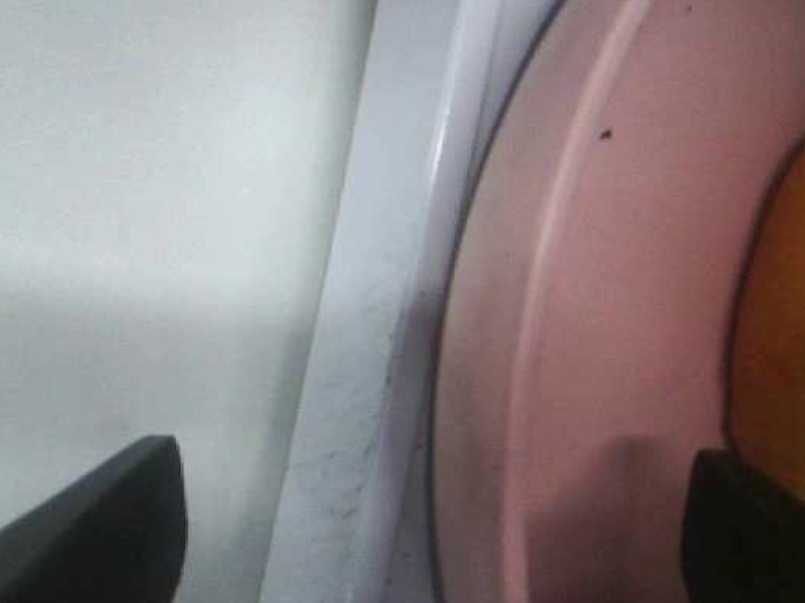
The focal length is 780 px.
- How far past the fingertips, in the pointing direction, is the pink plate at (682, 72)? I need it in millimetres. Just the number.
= 39
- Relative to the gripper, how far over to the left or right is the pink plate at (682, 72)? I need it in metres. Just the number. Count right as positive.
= 0.042
